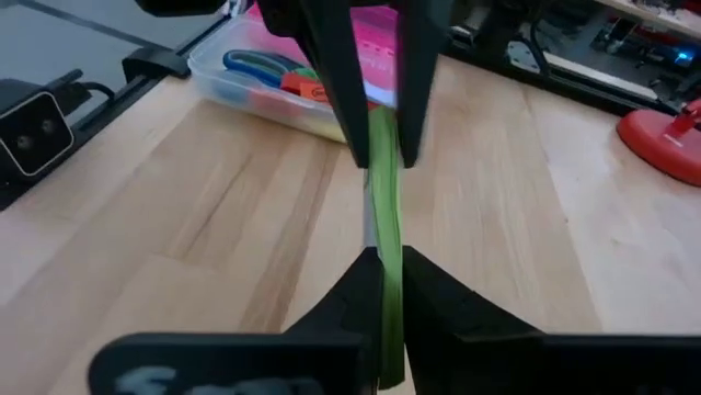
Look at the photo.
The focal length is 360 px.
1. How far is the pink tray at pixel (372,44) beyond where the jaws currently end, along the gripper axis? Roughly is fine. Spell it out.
four hundred twenty-five millimetres
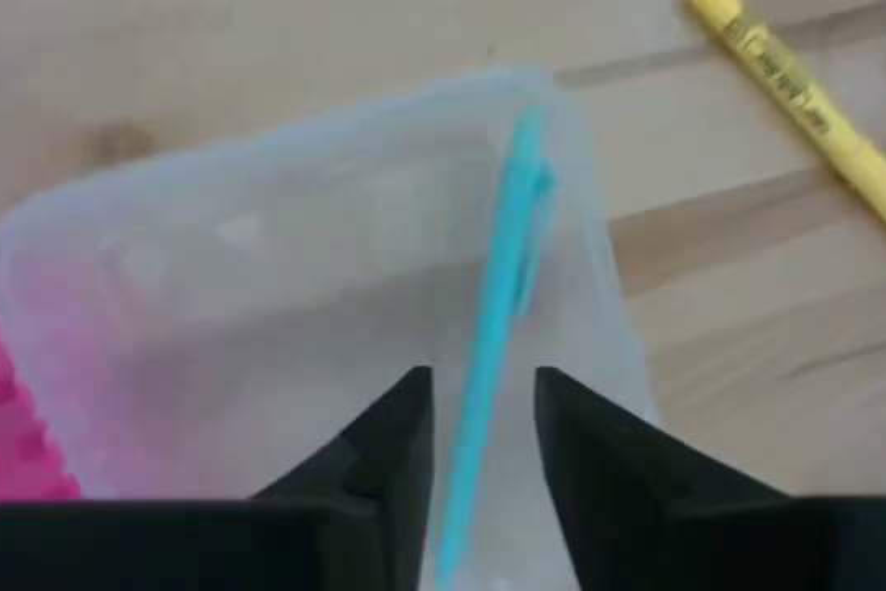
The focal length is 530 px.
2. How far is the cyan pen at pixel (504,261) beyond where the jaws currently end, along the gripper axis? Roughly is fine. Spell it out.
fifty-seven millimetres
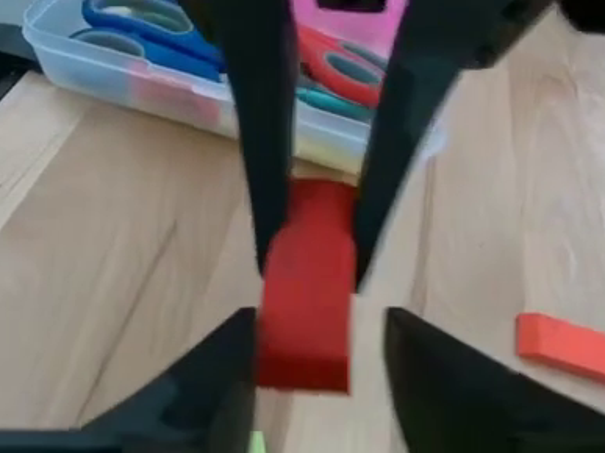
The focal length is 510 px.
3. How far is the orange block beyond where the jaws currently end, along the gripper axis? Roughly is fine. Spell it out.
eighty-nine millimetres
